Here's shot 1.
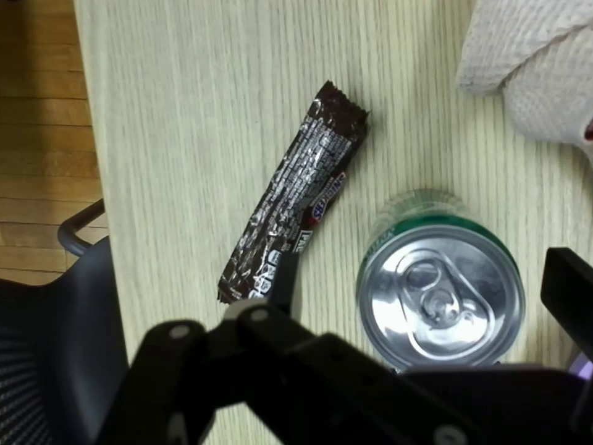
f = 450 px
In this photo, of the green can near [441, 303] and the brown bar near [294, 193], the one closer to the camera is the green can.
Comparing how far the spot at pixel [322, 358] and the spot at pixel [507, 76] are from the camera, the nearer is the spot at pixel [322, 358].
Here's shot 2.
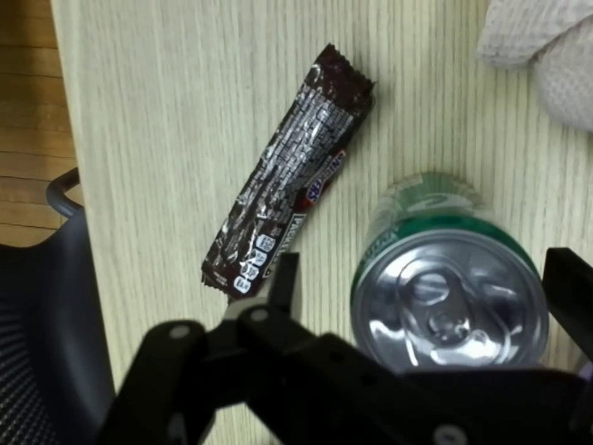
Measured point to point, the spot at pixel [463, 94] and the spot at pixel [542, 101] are 6 centimetres apart.
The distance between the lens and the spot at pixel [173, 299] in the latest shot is 26 centimetres.
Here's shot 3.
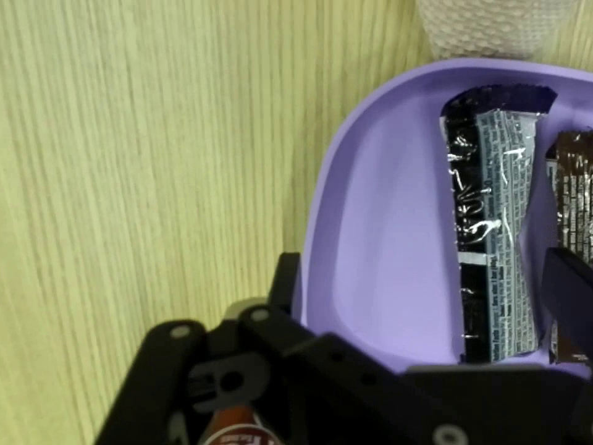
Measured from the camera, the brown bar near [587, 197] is 18 centimetres away.
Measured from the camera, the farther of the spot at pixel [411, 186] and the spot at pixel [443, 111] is the spot at pixel [411, 186].
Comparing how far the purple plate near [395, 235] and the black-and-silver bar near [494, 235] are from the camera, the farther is the purple plate.
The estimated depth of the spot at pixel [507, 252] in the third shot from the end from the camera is 14 centimetres.
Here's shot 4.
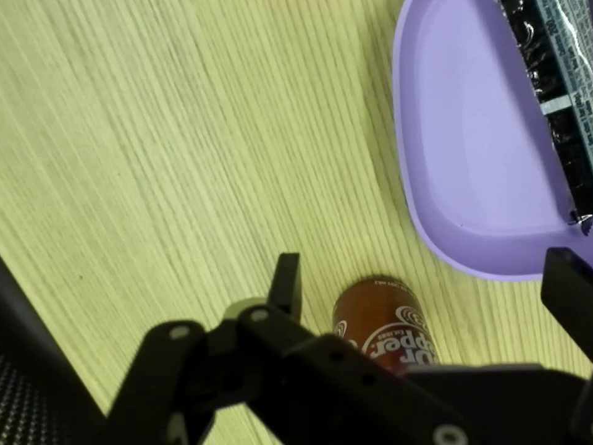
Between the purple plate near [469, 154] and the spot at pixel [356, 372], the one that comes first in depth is the spot at pixel [356, 372].
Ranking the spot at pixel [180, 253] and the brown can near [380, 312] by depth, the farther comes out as the spot at pixel [180, 253].
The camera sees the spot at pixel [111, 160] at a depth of 26 centimetres.
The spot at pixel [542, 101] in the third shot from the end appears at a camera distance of 15 centimetres.
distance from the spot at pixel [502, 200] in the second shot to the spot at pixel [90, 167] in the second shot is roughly 21 centimetres
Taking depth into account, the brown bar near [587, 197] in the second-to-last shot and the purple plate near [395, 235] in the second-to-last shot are 9 centimetres apart.
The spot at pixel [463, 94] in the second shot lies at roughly 20 centimetres from the camera.
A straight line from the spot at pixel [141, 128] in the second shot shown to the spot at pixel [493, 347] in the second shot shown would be 20 centimetres long.
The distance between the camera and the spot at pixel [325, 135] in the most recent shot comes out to 25 centimetres.
